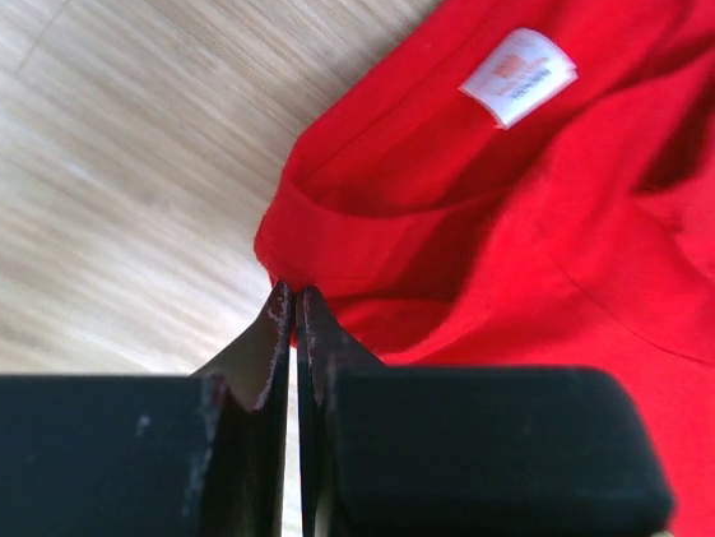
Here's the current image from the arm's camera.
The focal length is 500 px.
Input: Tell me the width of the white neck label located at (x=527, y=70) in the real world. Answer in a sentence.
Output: The span of the white neck label located at (x=527, y=70) from edge to edge is 2.8 centimeters.
